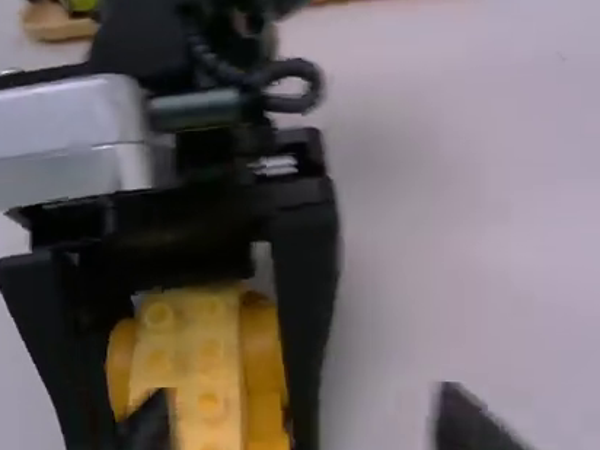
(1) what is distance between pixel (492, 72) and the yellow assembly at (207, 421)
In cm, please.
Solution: 27.8
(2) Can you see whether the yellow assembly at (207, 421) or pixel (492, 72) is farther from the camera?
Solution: pixel (492, 72)
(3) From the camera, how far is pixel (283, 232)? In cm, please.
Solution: 16.4
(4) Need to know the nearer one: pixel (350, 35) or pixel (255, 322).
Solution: pixel (255, 322)
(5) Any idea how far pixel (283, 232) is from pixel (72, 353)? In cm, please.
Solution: 7.3
